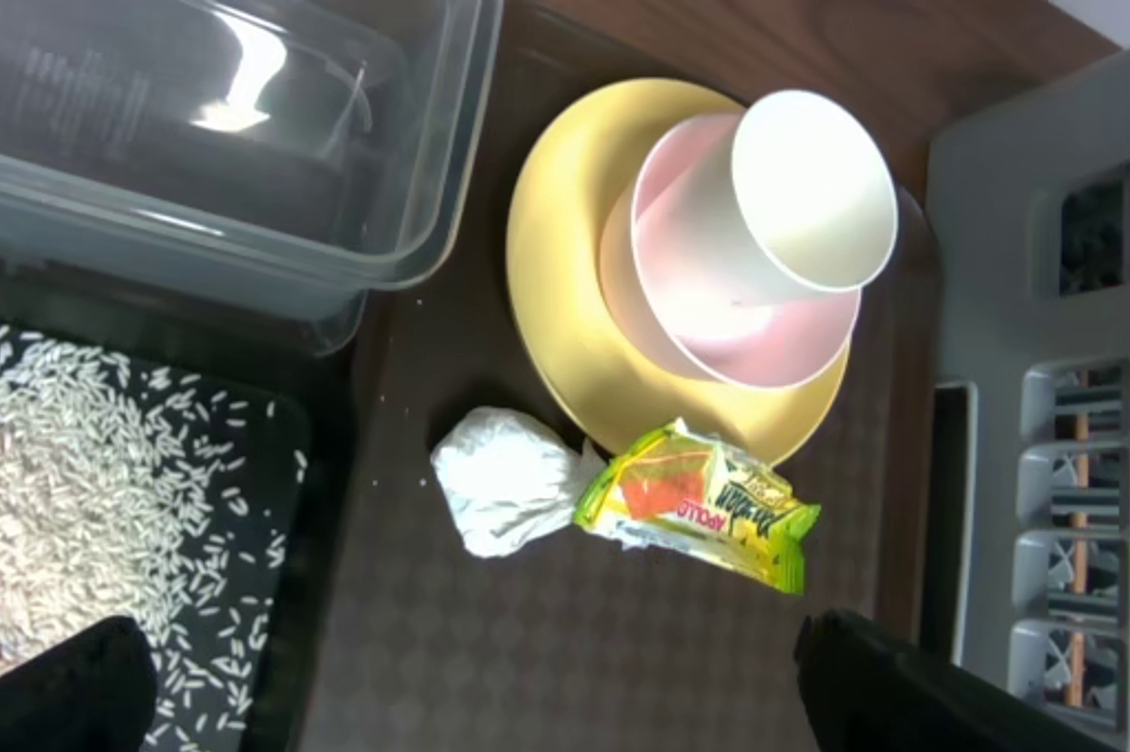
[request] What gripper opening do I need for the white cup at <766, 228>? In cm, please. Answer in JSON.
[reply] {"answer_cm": 8.6}
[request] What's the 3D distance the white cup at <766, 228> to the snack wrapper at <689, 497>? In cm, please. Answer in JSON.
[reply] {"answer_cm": 10.9}
